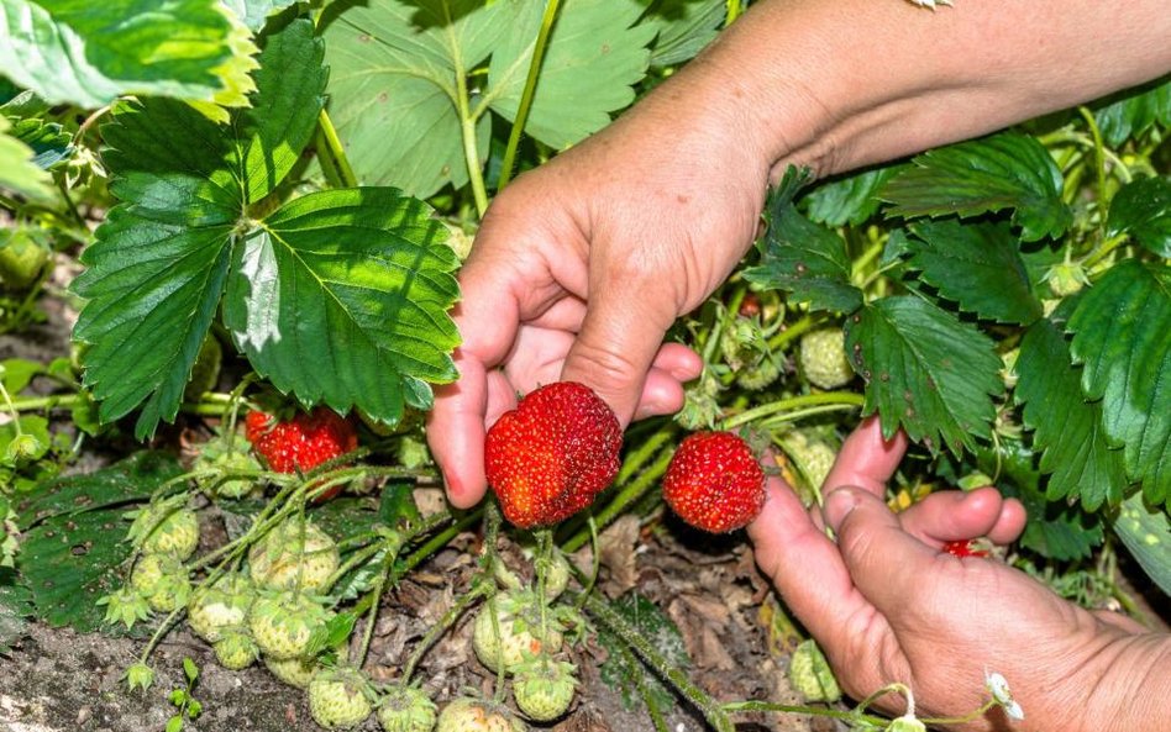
<question>Does a 5 cm opening suffice to grasp the green strawberry leaf seen at (260, 273) across its width?</question>
<answer>no</answer>
<question>From this vantage point, how far off is the green strawberry leaf seen at (260, 273)? Use centimeters. Answer in a sentence.</question>
<answer>From the lens, the green strawberry leaf seen at (260, 273) is about 54.5 cm away.</answer>
<question>Camera distance of the sunlit leaf seen at (986, 184)? Use centimeters. Answer in a sentence.</question>
<answer>In this image, the depth of the sunlit leaf seen at (986, 184) is roughly 60.1 cm.</answer>
